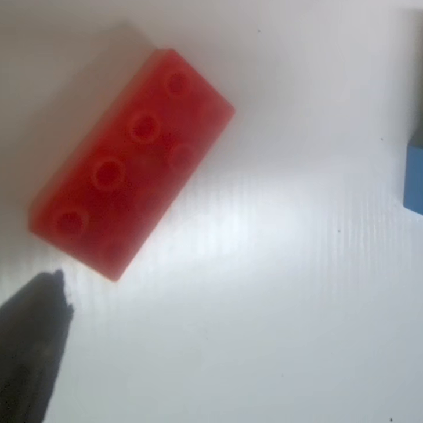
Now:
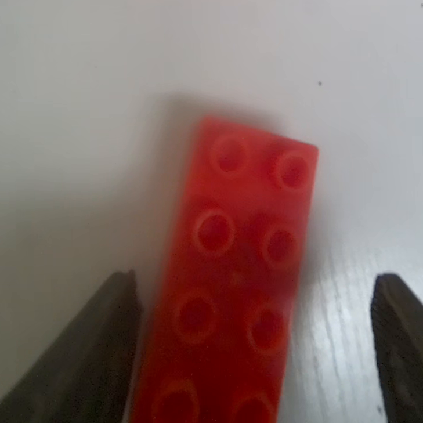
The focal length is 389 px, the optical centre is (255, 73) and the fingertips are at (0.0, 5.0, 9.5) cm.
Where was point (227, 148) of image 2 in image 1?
[177, 77]
